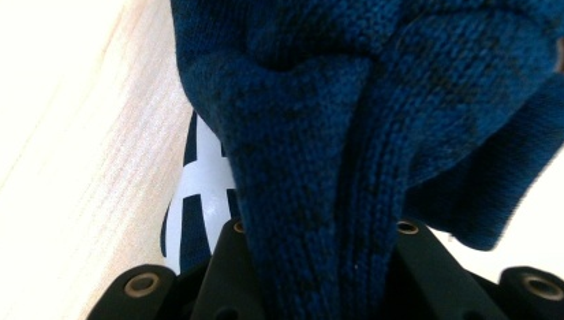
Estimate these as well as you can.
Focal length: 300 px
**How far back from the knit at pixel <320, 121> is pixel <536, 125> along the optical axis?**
Around 0.9 in, I think.

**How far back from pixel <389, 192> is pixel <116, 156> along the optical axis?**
Around 3.5 in, I think.

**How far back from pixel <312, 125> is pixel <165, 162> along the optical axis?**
Around 3.7 in, I think.

